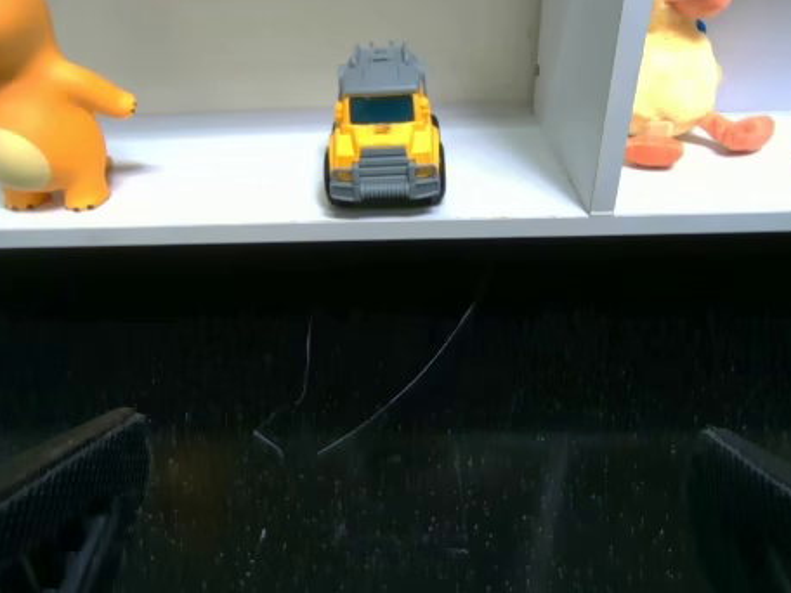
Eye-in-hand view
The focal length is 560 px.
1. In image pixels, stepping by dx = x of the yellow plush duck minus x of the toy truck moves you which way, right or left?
right
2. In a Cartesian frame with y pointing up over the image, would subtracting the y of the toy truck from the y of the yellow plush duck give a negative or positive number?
positive
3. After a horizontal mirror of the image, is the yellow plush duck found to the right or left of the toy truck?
left
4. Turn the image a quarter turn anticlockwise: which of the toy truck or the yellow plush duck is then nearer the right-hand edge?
the toy truck
